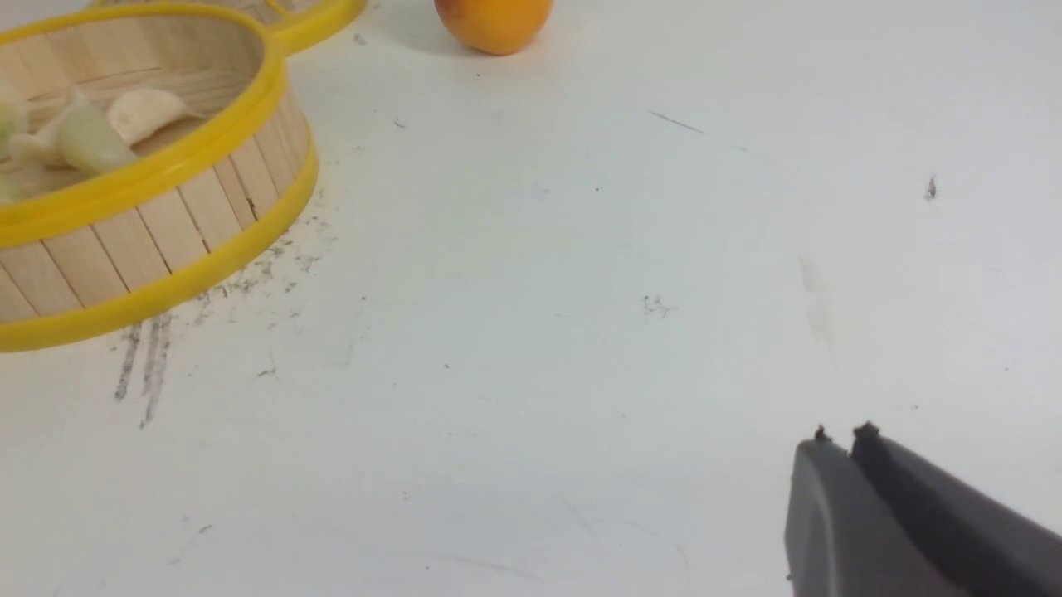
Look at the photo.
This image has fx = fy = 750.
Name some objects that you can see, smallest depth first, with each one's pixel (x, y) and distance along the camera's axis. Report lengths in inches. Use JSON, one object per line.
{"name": "round bamboo steamer basket", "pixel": [80, 258], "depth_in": 12.2}
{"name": "dumpling", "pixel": [10, 193], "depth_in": 13.4}
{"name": "dumpling", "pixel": [87, 142], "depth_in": 13.9}
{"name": "dumpling", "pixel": [41, 148], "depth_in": 14.4}
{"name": "dumpling", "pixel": [135, 114], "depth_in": 15.0}
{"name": "dumpling", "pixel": [13, 107], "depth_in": 16.0}

